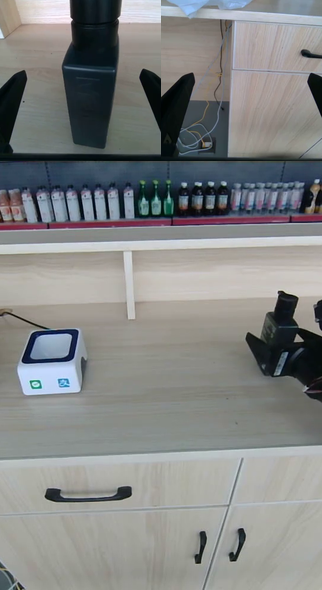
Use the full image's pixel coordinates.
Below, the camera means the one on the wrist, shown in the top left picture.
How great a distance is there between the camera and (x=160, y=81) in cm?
10.3

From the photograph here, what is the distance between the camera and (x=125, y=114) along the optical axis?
7.18 inches

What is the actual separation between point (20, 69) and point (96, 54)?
21.0cm

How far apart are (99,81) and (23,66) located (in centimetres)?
21.8

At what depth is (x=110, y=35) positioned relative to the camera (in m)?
0.093

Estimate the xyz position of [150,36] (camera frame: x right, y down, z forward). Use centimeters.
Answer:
(15.7, -9.8, 33.3)

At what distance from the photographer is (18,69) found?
0.868ft

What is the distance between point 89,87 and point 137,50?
235 millimetres

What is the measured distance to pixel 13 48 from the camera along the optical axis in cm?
32.8

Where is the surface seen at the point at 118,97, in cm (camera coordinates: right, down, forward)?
(5.2, 2.4, 20.4)

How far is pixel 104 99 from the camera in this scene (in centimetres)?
10.2

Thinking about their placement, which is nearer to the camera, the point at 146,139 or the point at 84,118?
the point at 84,118

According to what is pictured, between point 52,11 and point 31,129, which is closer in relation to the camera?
point 31,129

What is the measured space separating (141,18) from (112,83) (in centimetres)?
34.7

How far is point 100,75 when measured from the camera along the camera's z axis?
0.088 metres

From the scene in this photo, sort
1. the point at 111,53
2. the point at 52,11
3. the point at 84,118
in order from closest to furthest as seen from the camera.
1. the point at 111,53
2. the point at 84,118
3. the point at 52,11

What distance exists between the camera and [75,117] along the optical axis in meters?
0.121

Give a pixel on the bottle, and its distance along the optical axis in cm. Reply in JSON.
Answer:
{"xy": [94, 96], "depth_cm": 10.1}
